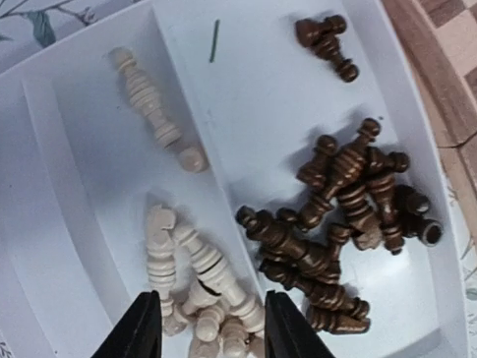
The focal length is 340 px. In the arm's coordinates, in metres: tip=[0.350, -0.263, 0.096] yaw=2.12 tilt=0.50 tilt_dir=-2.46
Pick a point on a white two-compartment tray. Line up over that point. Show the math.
White two-compartment tray: pixel (54, 170)
Spot straight below the gripper: (225, 239)
Error right in the image ≈ -0.088 m
Error up in the image ≈ 0.038 m
Image right, in the arm's axes = (cos(yaw), sin(yaw)) = (cos(2.12), sin(2.12)) = (-0.522, 0.853)
Image up, in the arm's axes = (-sin(yaw), cos(yaw)) = (-0.853, -0.522)
Move = error right · image right + error up · image up = -0.088 · (-0.522, 0.853) + 0.038 · (-0.853, -0.522) = (0.014, -0.095) m
Target = tip + move = (0.350, -0.263) + (0.014, -0.095) = (0.364, -0.358) m
Distance to move = √(0.014² + (-0.095)²) = 0.096 m
Lined up already (within 0.02 m)? 0.096 ≥ 0.02, so no
